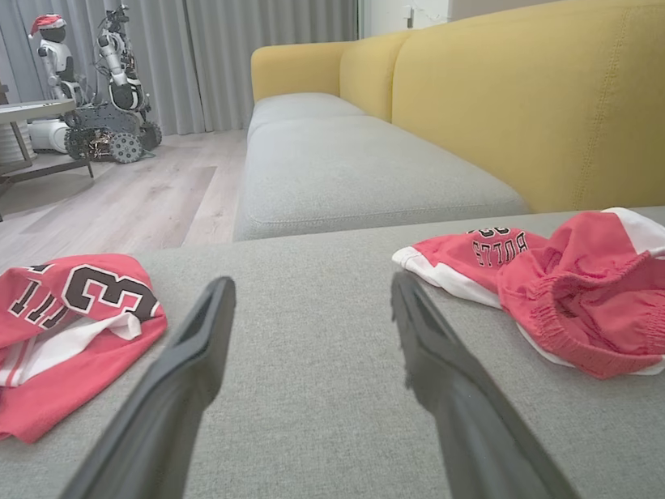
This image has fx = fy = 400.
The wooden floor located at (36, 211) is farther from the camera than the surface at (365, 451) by 1552 millimetres.
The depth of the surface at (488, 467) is 61 millimetres.
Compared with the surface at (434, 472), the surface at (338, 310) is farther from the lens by 130 millimetres.
